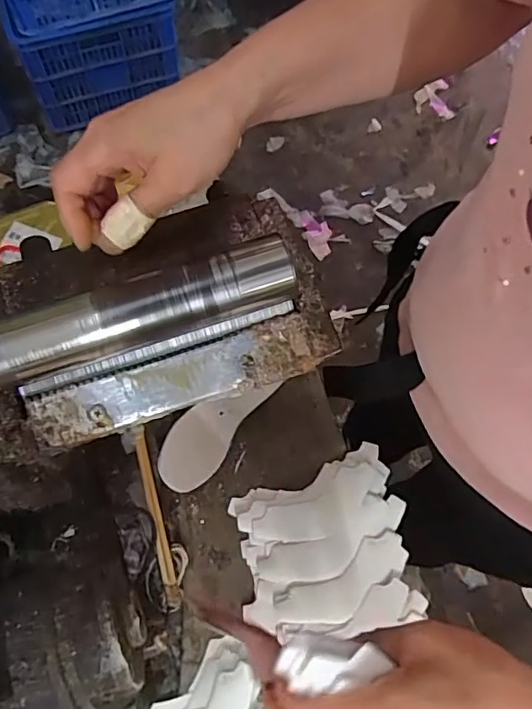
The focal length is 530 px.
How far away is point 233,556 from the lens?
1.549ft

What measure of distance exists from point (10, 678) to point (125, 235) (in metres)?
0.259

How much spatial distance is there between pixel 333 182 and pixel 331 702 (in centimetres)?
129.5

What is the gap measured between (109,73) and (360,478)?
128.6 cm

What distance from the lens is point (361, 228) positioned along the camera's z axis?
1389mm

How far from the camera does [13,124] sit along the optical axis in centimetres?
141.2

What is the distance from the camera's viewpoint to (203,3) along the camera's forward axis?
5.197ft

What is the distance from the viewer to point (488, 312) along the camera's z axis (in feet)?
0.885

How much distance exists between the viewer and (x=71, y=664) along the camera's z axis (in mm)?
298

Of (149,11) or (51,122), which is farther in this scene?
(51,122)

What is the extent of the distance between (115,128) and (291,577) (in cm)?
38.0

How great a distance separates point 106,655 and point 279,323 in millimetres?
217

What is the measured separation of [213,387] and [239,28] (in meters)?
1.700

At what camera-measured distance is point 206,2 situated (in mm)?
1592

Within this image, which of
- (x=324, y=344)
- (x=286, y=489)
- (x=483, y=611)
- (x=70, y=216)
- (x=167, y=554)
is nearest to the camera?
(x=70, y=216)

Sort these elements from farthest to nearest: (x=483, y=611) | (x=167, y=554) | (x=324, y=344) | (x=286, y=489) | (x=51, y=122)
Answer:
1. (x=51, y=122)
2. (x=483, y=611)
3. (x=286, y=489)
4. (x=167, y=554)
5. (x=324, y=344)

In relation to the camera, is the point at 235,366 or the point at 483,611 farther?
the point at 483,611

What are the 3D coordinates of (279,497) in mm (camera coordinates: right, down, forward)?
(9, 128, 481)

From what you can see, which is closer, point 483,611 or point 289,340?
point 289,340

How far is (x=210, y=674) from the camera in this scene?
1.439 feet

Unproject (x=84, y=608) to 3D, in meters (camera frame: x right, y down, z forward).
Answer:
(-0.110, 0.152, 0.311)

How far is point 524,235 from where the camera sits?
0.234 meters

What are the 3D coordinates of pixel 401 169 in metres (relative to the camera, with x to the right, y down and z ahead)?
(0.356, -0.499, 1.442)
